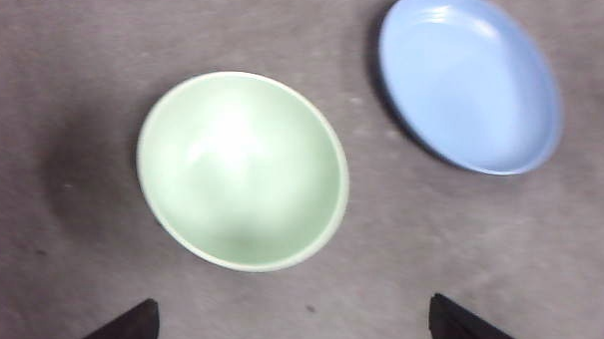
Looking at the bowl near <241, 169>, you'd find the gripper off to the right in this shot.
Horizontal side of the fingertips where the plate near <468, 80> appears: right
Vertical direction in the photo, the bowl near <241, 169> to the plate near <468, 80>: up.
